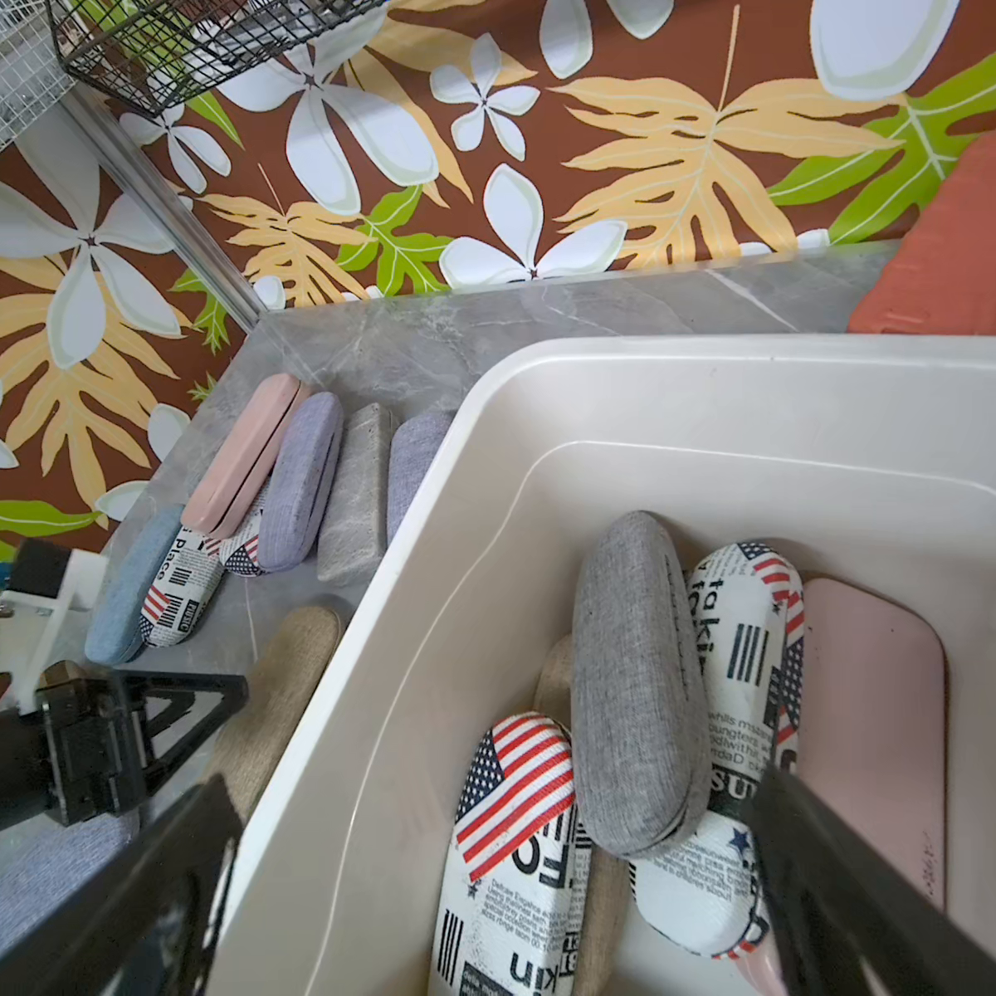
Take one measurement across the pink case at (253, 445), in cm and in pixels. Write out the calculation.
Real size ≈ 15.8 cm
Opposite edges: (201, 532), (295, 378)
Size in the image = √((295 − 201)² + (532 − 378)²) = 180 px
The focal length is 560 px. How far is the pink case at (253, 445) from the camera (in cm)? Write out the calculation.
Distance from the camera = focal length × real size ÷ size in the image = 560 × 15.8 ÷ 180 = 49.2 cm
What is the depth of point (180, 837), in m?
0.08
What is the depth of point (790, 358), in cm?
20.2
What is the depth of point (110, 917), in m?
0.07
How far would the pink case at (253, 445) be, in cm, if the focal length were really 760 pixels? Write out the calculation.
Distance from the camera = focal length × real size ÷ size in the image = 760 × 15.8 ÷ 180 = 66.7 cm
